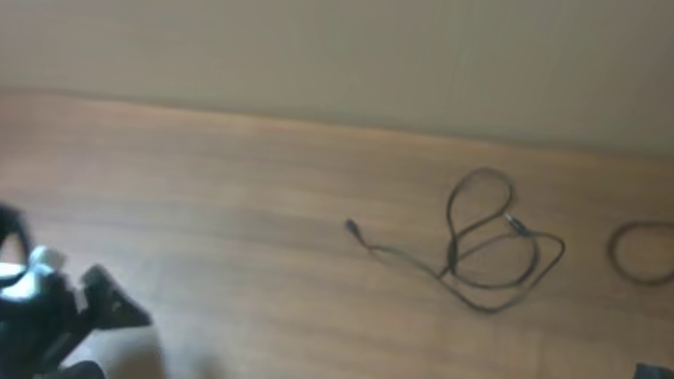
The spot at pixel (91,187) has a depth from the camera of 79.8 cm.
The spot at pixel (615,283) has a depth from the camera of 59.9 cm.
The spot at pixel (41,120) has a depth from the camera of 91.5 cm.
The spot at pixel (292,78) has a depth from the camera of 79.7 cm.
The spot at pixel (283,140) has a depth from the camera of 81.9 cm.
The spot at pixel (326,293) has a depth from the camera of 63.7 cm.
